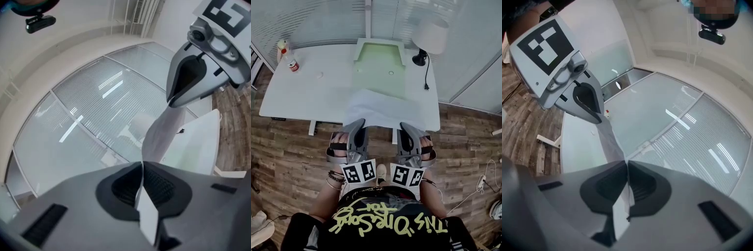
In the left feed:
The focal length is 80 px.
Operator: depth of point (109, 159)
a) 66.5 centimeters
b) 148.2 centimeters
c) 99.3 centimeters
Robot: a
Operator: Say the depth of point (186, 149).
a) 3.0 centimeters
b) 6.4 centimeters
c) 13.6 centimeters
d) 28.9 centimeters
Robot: d
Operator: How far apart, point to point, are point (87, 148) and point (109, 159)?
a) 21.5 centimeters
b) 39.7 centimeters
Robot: a
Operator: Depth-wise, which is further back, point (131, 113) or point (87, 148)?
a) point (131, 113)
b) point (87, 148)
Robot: a
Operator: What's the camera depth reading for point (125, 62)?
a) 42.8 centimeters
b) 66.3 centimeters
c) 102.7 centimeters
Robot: c
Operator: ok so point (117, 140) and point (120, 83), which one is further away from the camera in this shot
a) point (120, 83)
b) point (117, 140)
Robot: a
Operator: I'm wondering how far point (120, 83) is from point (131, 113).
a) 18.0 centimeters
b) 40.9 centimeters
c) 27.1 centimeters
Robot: b
